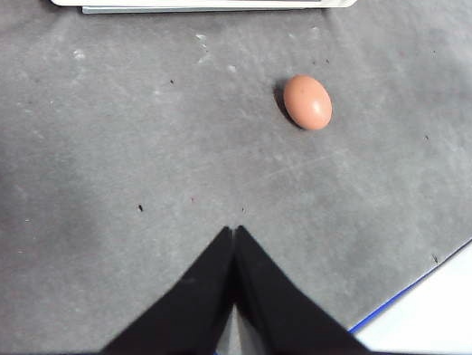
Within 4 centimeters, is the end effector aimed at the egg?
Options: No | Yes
No
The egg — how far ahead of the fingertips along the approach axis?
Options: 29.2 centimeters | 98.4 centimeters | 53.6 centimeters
29.2 centimeters
